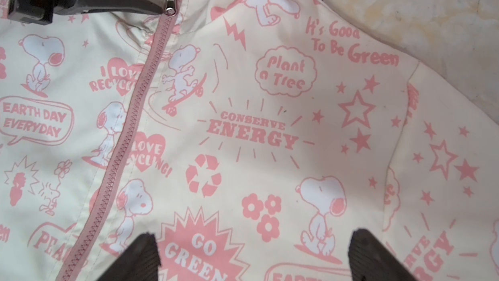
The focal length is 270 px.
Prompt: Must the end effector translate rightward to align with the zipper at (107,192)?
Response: No

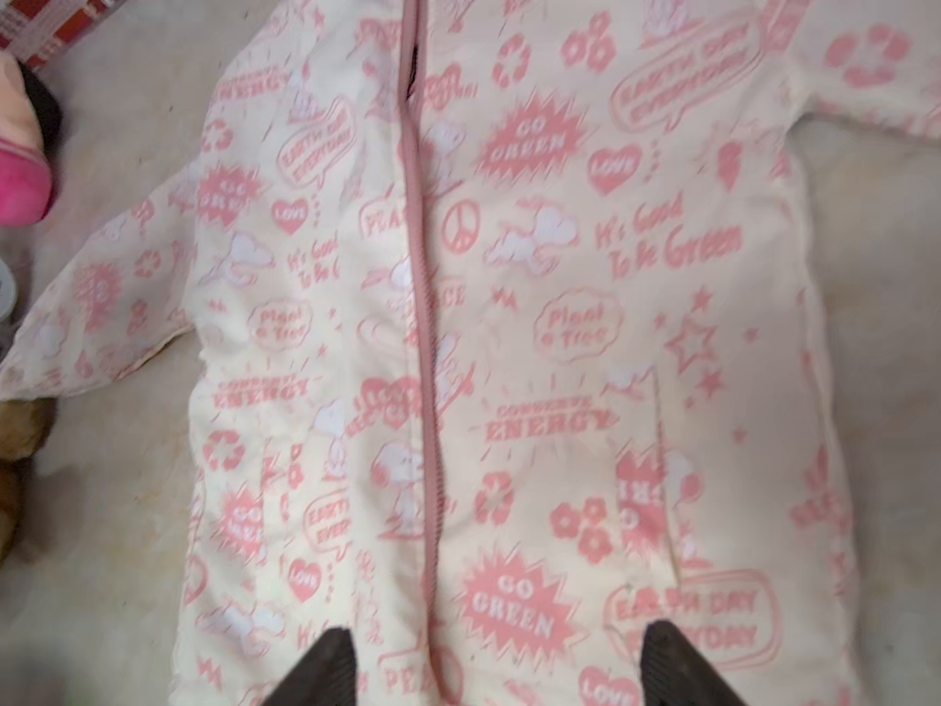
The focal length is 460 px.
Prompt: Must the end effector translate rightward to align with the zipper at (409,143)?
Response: No

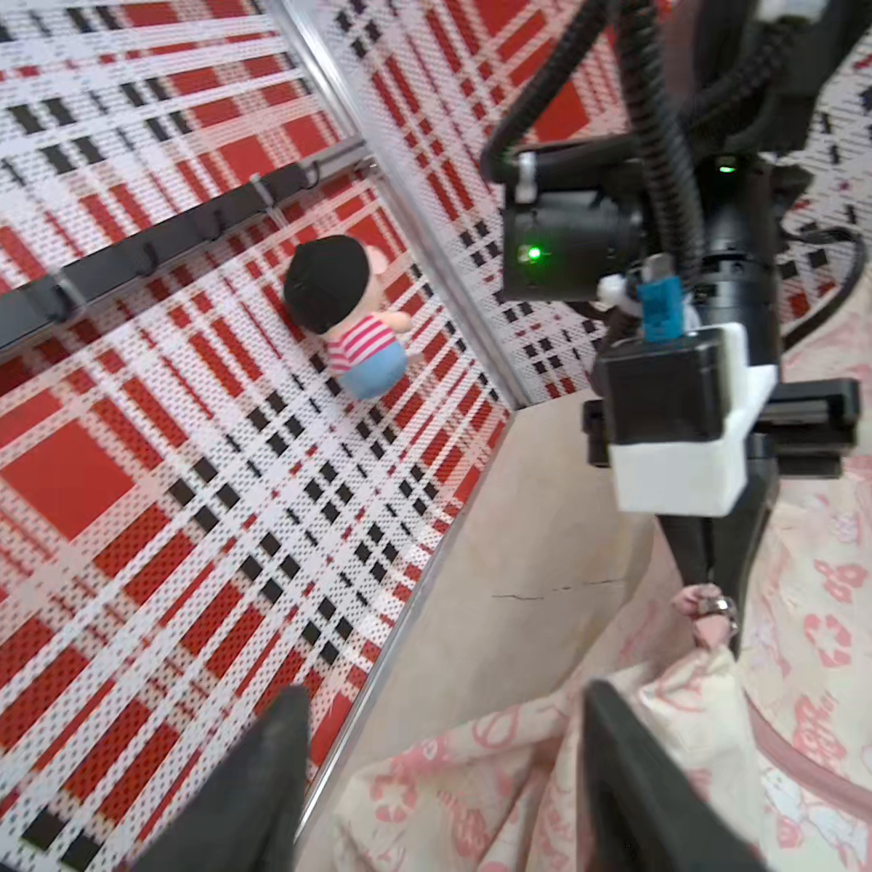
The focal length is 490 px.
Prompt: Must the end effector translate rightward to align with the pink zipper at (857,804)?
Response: Yes

